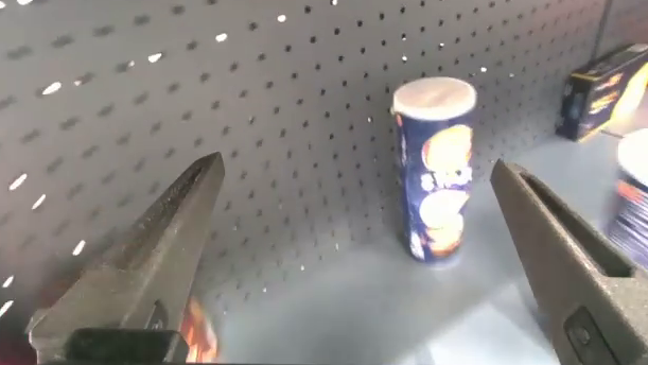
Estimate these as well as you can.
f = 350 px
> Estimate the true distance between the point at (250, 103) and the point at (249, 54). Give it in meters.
Roughly 0.040 m in a straight line.
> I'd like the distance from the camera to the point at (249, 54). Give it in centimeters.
Around 28.7 cm.
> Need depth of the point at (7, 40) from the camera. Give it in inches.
I'd estimate 8.4 in.
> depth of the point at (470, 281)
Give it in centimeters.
About 38.8 cm from the camera.
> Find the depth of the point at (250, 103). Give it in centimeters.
Its depth is about 30.5 cm.
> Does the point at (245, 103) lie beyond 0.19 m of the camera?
yes
